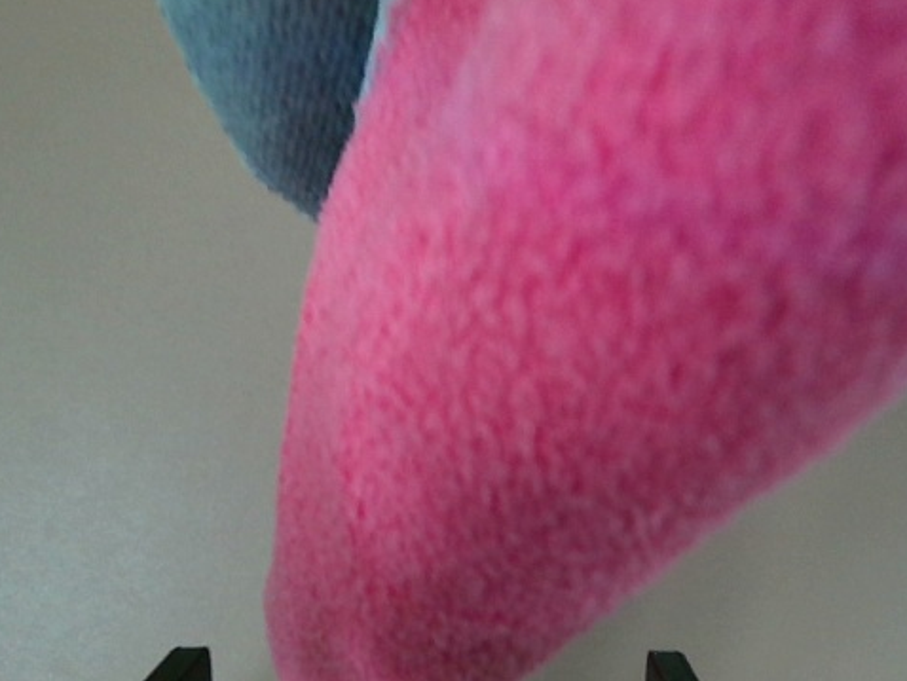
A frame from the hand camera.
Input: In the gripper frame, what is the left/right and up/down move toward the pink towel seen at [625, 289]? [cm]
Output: Move the gripper 2.7 centimeters right and 8.0 centimeters up.
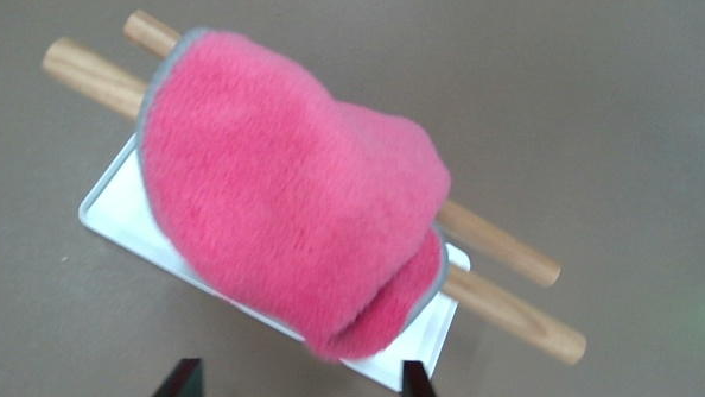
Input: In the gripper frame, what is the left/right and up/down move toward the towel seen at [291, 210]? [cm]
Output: Move the gripper 0.0 centimeters left and 6.4 centimeters up.
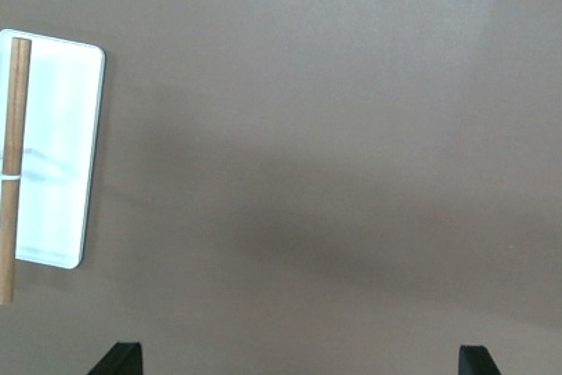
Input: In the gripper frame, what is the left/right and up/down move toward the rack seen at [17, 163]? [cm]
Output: Move the gripper 25.9 centimeters left and 2.9 centimeters up.
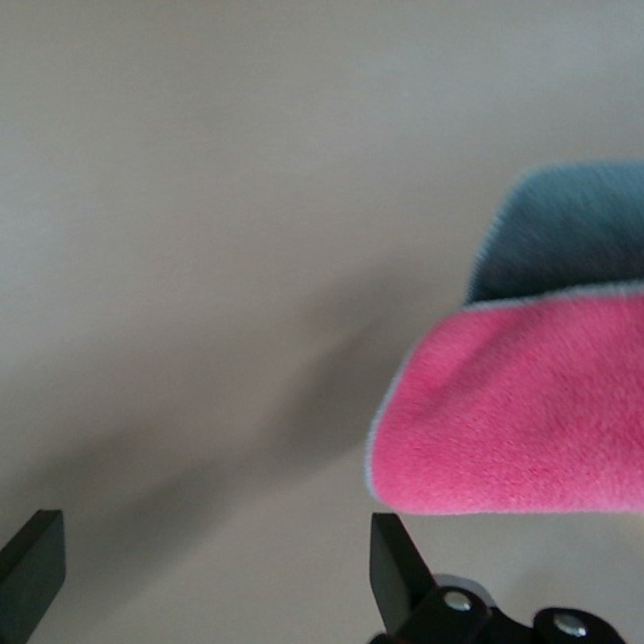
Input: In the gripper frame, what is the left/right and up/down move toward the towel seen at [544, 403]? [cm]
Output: Move the gripper 13.1 centimeters right and 2.6 centimeters up.
